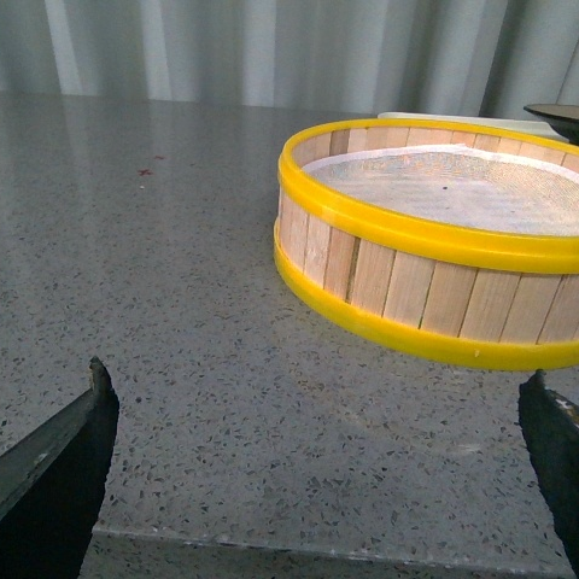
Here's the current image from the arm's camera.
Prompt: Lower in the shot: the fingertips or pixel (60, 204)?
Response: the fingertips

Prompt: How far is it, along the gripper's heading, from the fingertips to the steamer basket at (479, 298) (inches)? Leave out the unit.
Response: 4.1

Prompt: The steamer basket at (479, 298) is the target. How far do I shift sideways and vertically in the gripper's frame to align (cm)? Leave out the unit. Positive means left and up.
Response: -8.2, -3.6

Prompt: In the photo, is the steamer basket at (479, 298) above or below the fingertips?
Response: above

